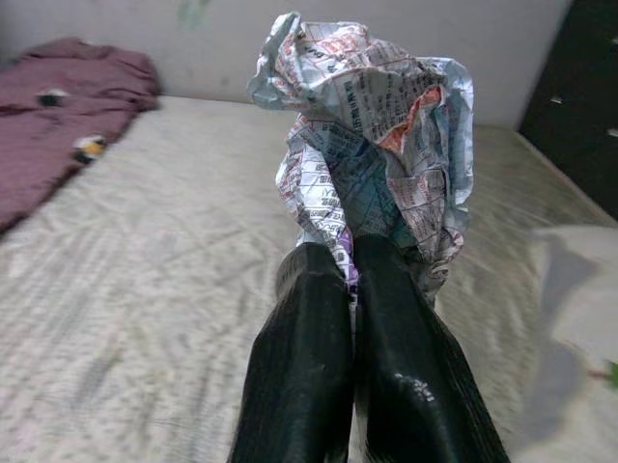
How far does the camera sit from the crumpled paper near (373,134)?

9.6 cm.

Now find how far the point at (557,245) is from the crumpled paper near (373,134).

70.5 cm.

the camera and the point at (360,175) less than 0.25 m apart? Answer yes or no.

Yes.

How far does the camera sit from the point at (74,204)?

79.0 cm.

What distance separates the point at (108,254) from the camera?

68.2 cm.

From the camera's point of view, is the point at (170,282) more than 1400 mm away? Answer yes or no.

No.

